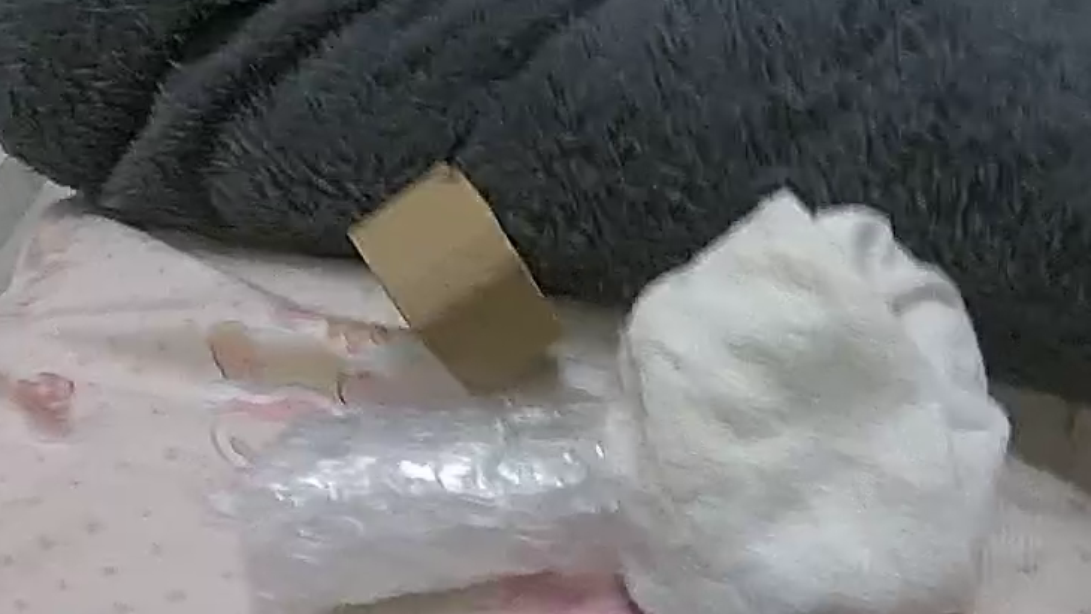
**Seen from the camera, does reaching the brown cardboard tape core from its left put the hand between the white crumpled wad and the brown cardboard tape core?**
no

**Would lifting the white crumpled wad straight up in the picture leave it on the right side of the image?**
yes

